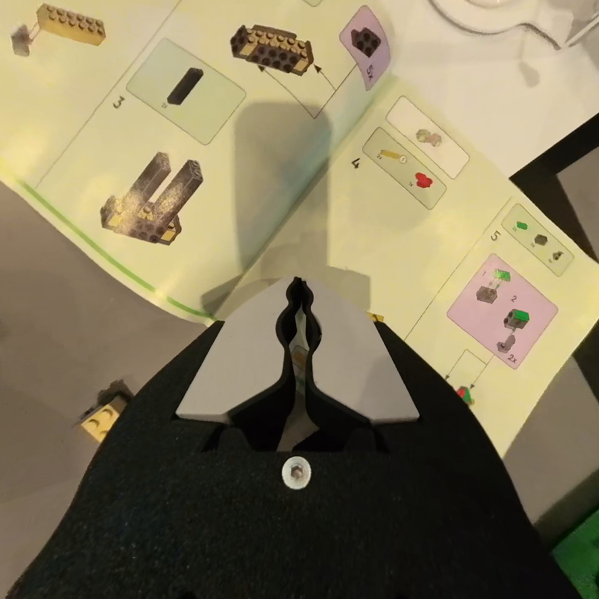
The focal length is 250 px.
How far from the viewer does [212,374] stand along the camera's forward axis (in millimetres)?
74

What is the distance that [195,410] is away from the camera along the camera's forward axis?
0.065m

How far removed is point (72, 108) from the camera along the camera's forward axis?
0.124m

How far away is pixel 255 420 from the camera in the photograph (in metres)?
0.068

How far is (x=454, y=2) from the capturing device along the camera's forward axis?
0.142 meters

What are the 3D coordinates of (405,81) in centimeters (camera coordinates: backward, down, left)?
(-14.4, -12.5, -6.1)

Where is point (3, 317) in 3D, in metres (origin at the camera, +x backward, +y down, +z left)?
(-0.132, 0.009, 0.155)

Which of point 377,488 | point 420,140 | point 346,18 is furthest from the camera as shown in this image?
point 420,140

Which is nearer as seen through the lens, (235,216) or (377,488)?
(377,488)

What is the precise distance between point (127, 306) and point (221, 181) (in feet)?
0.281

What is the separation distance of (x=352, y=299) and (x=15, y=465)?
0.670 ft

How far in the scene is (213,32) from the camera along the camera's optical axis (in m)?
0.119

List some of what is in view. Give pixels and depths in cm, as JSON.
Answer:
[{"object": "yellow brick", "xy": [100, 419], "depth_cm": 12.5}, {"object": "open instruction booklet", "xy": [226, 162], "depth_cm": 11.6}]

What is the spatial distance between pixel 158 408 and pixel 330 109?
14.4 centimetres

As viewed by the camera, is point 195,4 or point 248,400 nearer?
point 248,400

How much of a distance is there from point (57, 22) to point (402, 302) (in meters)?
0.232

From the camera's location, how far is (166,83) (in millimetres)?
120

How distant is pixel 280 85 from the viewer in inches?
4.59
